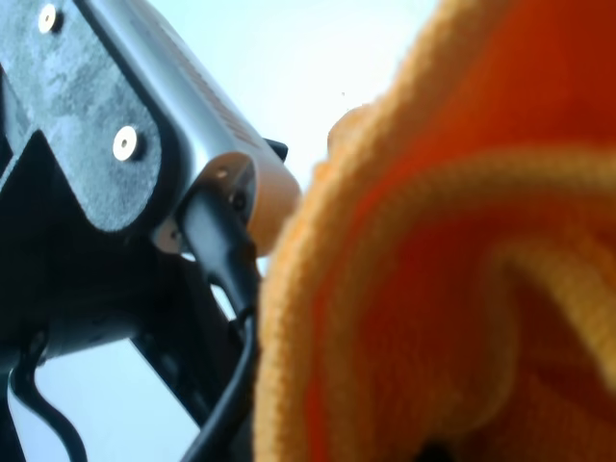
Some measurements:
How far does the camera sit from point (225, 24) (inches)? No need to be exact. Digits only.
13
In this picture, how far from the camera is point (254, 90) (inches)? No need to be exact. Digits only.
12
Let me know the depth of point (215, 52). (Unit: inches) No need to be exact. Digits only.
13
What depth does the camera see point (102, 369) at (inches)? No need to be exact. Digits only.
17
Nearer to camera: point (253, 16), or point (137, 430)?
point (253, 16)
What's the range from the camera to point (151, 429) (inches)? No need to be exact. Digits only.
14
